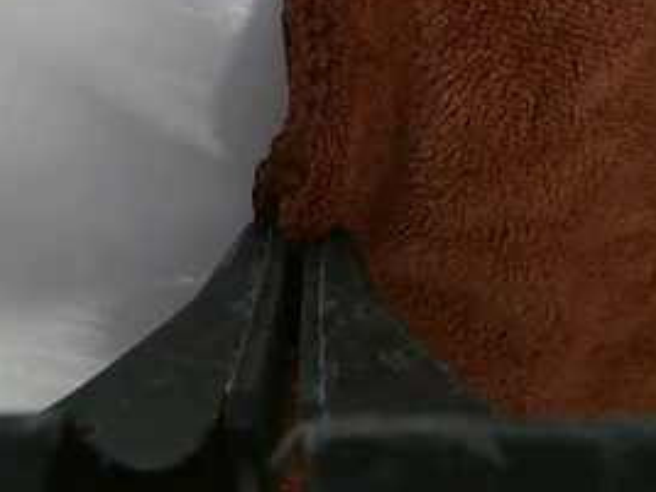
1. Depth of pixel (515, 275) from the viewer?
15.5 cm from the camera.
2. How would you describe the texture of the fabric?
The fabric has a soft, fuzzy texture with a fine, wrinkled pile.
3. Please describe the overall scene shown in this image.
A fuzzy reddish-brown cloth covers the right side of the view, while a smooth, slightly shiny pale grey surface occupies the left. Two dark, scuffed gripper jaws extend upward from the bottom, with their tips at the edge of the cloth.
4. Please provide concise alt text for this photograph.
Dark gripper jaws meet at the edge of a reddish-brown cloth lying on a pale grey surface.
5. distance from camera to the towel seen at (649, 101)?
The camera is 14.6 cm from the towel seen at (649, 101).
